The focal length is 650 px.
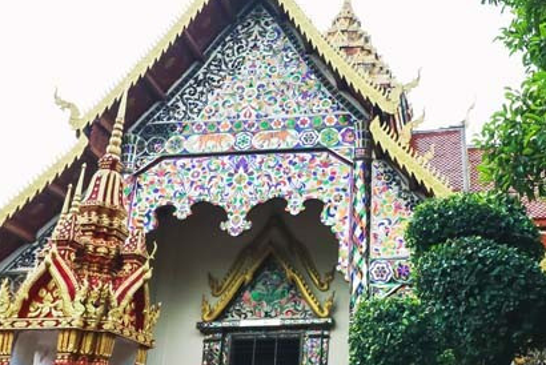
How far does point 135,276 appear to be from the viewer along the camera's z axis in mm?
6098

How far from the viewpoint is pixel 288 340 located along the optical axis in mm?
10009

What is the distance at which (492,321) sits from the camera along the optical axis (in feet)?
9.97

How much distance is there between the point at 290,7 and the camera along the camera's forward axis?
29.5 feet

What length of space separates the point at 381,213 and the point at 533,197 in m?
3.94

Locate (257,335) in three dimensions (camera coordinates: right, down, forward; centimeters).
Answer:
(-20, 234, 1013)

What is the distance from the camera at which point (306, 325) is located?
9.78 metres

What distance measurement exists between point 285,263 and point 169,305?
201 centimetres

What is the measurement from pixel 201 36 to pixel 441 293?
7.37 metres

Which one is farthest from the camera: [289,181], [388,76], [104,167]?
[388,76]

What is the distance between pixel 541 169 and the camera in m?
3.84

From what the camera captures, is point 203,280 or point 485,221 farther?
point 203,280

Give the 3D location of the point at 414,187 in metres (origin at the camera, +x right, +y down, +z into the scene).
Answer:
(1.74, 0.06, 7.78)

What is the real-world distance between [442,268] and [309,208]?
7.04 meters

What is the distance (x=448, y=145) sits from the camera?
45.3 ft

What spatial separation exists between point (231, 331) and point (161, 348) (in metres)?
1.11

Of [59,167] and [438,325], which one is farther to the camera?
[59,167]

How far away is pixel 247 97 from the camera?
30.4ft

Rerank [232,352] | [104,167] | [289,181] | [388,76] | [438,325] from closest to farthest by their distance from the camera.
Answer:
[438,325]
[104,167]
[289,181]
[232,352]
[388,76]

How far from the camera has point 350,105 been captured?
342 inches

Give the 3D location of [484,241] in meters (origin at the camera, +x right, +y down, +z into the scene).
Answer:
(1.10, 0.31, 3.25)

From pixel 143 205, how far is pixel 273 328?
270 centimetres
